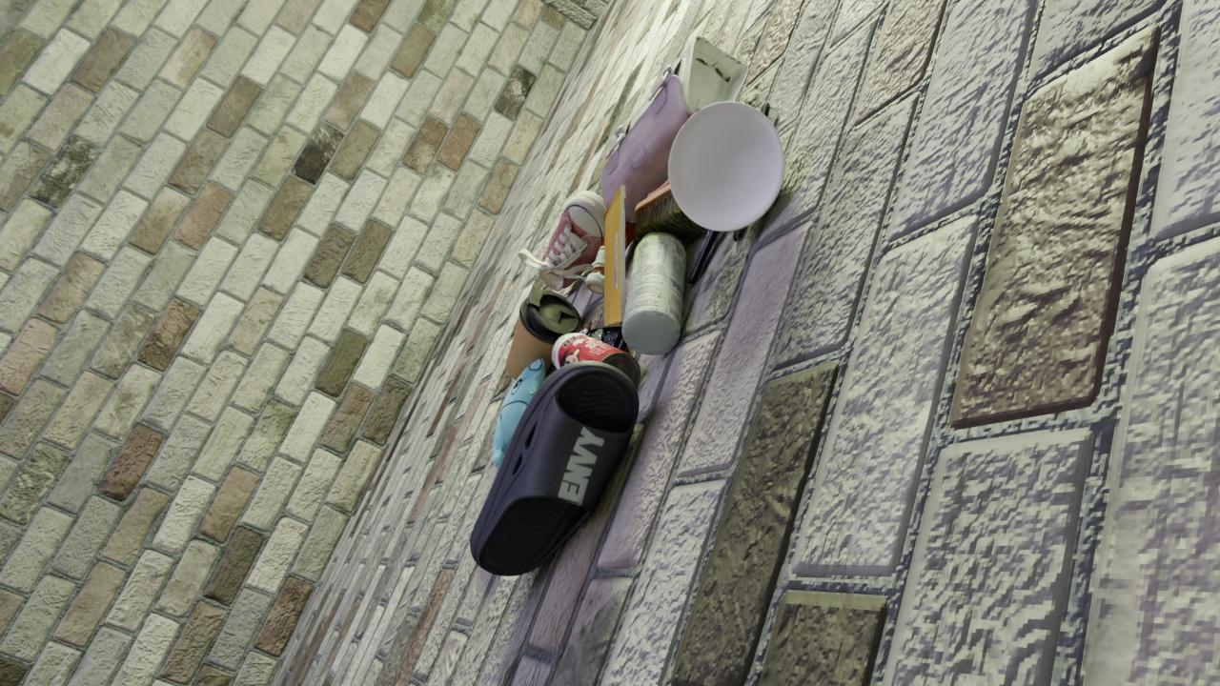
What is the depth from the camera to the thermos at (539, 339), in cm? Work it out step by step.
Edges: (567, 298), (505, 372)
Real span parallel to the image plane ≈ 14.1 cm
Span in the image = √((567 − 505)² + (372 − 298)²) = 97 px
Focal length ≈ 870 px
Distance = focal length × real span ÷ span in the image = 870 × 14.1 ÷ 97 = 126.5 cm
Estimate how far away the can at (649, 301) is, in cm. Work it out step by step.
Edges: (661, 232), (649, 355)
Real span parallel to the image plane ≈ 12.8 cm
Span in the image = √((661 − 649)² + (355 − 232)²) = 124 px
Distance = focal length × real span ÷ span in the image = 870 × 12.8 ÷ 124 = 89.8 cm
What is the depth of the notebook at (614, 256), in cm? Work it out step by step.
Edges: (619, 188), (618, 326)
Real span parallel to the image plane ≈ 16.1 cm
Span in the image = √((619 − 618)² + (326 − 188)²) = 138 px
Distance = focal length × real span ÷ span in the image = 870 × 16.1 ÷ 138 = 101.5 cm
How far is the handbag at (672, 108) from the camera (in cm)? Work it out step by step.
Edges: (726, 53), (605, 203)
Real span parallel to the image plane ≈ 23.8 cm
Span in the image = √((726 − 605)² + (203 − 53)²) = 193 px
Distance = focal length × real span ÷ span in the image = 870 × 23.8 ÷ 193 = 107.3 cm
